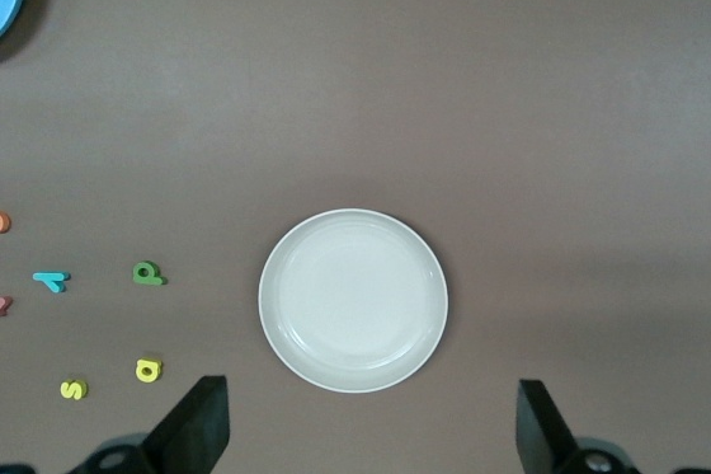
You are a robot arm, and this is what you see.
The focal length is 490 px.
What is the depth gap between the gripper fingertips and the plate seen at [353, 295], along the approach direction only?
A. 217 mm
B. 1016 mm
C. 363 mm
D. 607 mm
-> C.
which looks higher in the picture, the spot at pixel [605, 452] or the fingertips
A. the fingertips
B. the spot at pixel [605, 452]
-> A.
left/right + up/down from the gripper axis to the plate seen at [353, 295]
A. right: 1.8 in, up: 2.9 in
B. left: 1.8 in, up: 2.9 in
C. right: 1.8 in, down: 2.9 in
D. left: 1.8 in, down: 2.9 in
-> D.
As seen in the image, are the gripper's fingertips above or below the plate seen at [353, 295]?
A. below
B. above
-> A.
